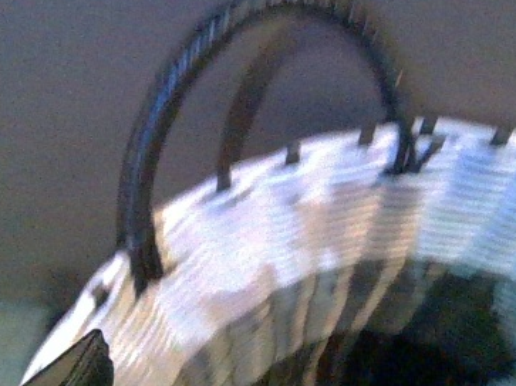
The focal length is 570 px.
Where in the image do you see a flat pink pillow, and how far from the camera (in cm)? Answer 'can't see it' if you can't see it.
can't see it

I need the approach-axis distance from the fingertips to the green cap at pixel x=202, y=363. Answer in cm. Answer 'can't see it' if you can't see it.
can't see it

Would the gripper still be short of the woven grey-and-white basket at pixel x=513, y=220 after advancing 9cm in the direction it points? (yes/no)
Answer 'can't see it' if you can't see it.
Yes.

